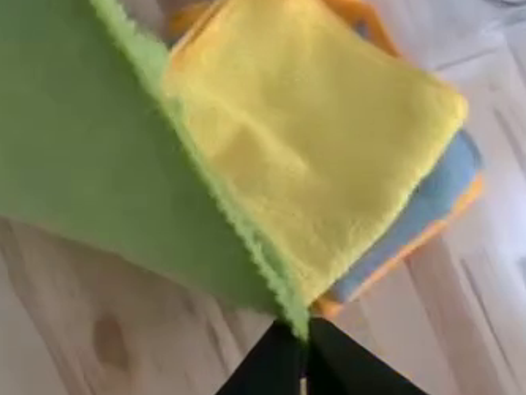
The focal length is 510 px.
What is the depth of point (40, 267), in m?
0.275
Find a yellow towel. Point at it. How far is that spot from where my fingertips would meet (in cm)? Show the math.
Where the fingertips would meet: pixel (306, 340), depth ≈ 10.9 cm
Yellow towel: pixel (323, 124), depth ≈ 27.3 cm
Forward = object depth - fingertip depth = 27.3 - 10.9 = 16.4 cm
Right of the fingertips ≈ 2.5 cm
Down from the fingertips ≈ -8.7 cm
Straight-line distance = sqrt(forward^2 + right^2 + down^2) = sqrt(16.4^2 + 2.5^2 + (-8.7)^2) = 18.7 cm
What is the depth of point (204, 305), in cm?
30.2
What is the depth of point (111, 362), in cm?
27.9
